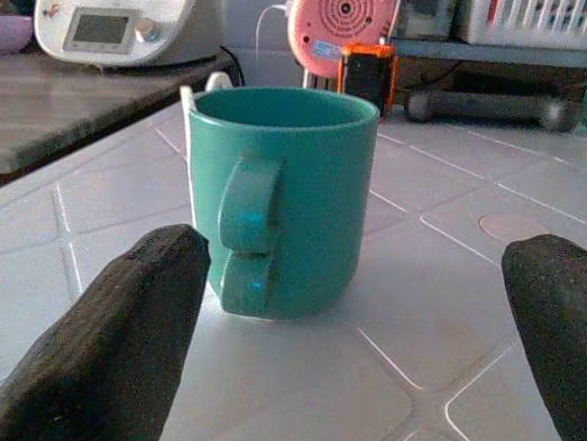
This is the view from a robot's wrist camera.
Answer this for the image: the mug at (282, 196) closer to the camera than the surface at (58, 203)?
A. Yes B. No
A
What's the distance to the surface at (401, 389) from the camera position?
A. 10.2 in B. 4.6 in C. 6.8 in D. 3.1 in
C
Depth of the surface at (585, 119) minus depth of the surface at (161, 239)?
A. 82.0 in B. 38.5 in C. 174.5 in D. 18.1 in
D
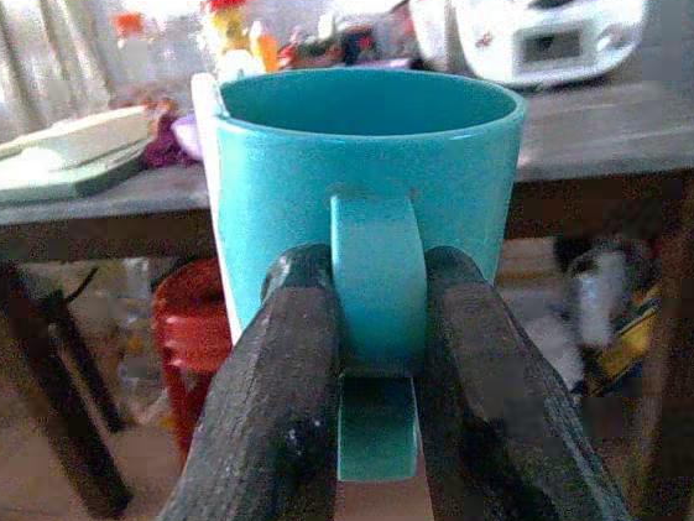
Answer this for the image: the surface at (103, 146) closer to the camera than the surface at (249, 128)?
A. Yes B. No
B
What's the distance to the surface at (231, 175) from the camera position?
A. 2.7 in B. 4.2 in
B
Depth of the mug at (371, 172) minus depth of the surface at (452, 347)?
A. 9.4 in B. 2.2 in C. 1.0 in D. 4.5 in
C
